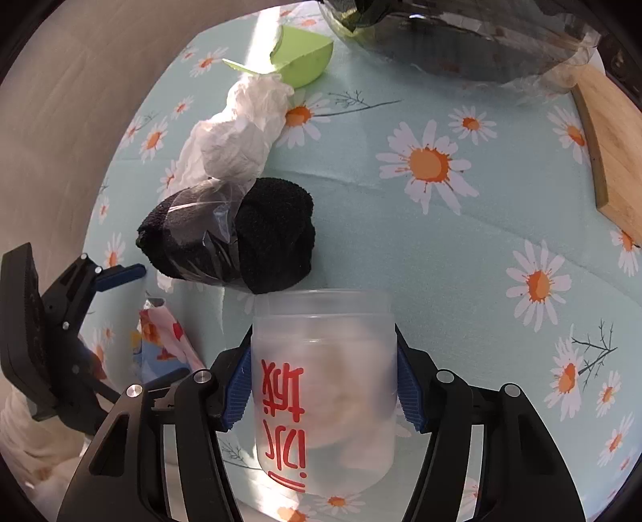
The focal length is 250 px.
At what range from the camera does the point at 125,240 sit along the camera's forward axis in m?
0.21

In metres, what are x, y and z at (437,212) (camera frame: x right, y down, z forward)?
(0.068, -0.032, 0.130)

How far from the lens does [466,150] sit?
12.7 cm

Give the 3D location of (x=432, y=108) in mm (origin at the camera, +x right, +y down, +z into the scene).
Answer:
(80, -113, 136)

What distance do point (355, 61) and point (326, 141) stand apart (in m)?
0.10

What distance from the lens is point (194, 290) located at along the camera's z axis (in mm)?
173

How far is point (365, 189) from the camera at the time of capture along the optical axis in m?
0.14

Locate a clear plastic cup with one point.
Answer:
[323,385]

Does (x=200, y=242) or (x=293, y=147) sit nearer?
(x=200, y=242)

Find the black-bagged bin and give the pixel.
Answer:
(461, 36)

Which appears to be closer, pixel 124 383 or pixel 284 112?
pixel 284 112

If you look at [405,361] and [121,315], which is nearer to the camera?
[405,361]

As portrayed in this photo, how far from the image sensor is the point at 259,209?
0.290 feet

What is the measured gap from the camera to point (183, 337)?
0.15 m

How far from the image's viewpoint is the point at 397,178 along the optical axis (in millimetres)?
138

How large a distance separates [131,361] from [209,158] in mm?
232

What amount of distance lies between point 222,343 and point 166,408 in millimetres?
100

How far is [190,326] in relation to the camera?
170 mm

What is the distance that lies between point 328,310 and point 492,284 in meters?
0.10
